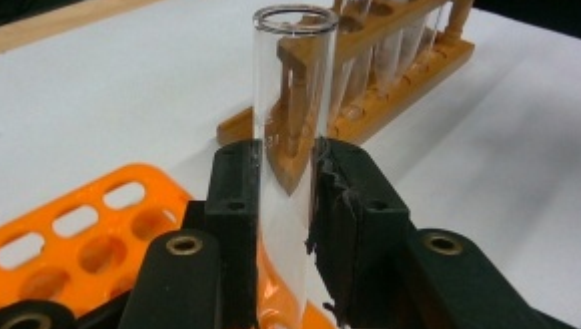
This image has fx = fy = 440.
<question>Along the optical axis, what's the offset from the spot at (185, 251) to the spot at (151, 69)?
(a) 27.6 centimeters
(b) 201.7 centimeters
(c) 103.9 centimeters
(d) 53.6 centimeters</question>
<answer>(a)</answer>
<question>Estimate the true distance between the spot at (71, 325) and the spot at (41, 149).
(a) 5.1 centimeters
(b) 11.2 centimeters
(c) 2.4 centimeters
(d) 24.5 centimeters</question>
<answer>(d)</answer>
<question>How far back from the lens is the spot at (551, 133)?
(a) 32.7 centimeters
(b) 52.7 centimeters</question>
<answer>(a)</answer>
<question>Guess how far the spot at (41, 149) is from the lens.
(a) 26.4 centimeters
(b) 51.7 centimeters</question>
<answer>(a)</answer>
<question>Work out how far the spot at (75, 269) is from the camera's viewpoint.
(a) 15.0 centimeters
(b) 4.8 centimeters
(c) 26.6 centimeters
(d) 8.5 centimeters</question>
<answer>(a)</answer>
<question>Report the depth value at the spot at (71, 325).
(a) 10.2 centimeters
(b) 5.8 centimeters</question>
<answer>(b)</answer>
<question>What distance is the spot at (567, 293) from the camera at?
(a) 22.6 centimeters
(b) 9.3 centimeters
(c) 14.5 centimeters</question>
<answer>(a)</answer>
